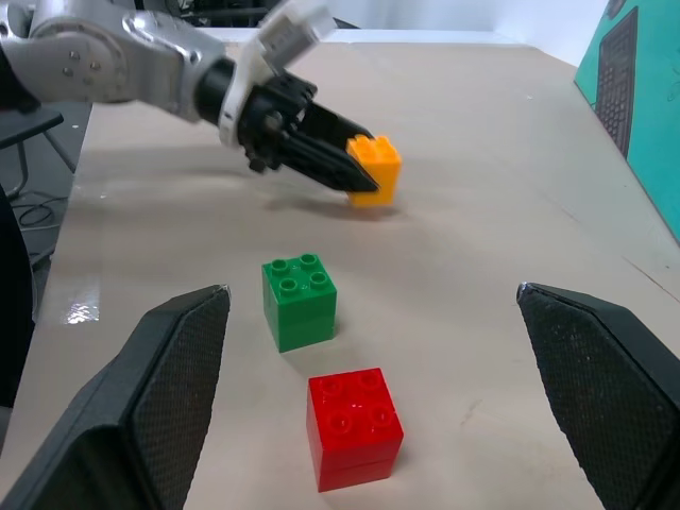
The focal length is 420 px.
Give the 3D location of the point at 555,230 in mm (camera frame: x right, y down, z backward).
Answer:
(174, -20, -331)

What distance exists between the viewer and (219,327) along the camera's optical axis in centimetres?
9.5

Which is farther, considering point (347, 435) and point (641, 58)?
point (641, 58)

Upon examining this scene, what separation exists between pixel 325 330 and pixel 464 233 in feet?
0.485

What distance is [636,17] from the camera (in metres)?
0.469

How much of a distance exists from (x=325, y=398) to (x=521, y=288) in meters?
0.088

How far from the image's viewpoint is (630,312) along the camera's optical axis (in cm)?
7.6

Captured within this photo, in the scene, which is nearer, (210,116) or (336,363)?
(336,363)

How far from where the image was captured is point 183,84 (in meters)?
0.275

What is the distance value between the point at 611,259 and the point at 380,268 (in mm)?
177

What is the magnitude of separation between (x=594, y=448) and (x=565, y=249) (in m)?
0.273

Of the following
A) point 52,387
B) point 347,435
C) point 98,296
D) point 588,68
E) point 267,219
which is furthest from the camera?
point 588,68

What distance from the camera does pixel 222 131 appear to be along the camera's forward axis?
276 mm

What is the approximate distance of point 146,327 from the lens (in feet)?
0.244

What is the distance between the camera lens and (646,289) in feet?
0.934

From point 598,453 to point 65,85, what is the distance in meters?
0.320

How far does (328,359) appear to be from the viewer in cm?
21.8

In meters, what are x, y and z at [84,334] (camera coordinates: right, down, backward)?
(-0.130, 0.041, -0.217)

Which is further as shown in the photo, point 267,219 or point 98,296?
point 267,219

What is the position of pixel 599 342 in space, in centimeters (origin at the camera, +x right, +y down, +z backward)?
(4.6, 1.5, -7.3)

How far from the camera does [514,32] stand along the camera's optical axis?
2.731ft

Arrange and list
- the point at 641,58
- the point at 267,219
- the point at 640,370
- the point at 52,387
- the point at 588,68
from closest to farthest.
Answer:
the point at 640,370
the point at 52,387
the point at 267,219
the point at 641,58
the point at 588,68

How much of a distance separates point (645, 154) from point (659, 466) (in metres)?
0.435
